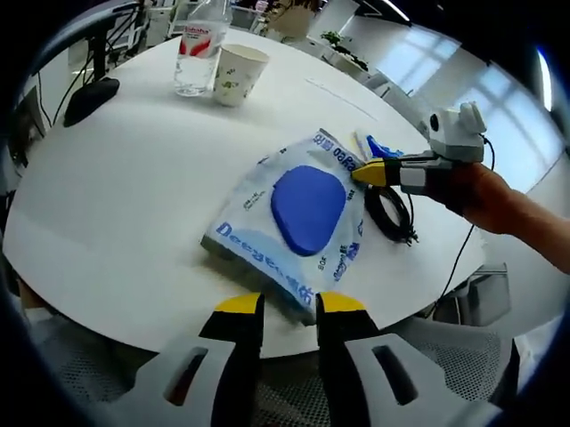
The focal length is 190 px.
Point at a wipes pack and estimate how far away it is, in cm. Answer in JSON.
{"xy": [250, 227], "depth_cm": 14.5}
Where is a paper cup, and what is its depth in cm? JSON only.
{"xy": [242, 64], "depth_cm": 16.3}
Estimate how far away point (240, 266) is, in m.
0.13
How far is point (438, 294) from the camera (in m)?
0.24
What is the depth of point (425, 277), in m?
0.24
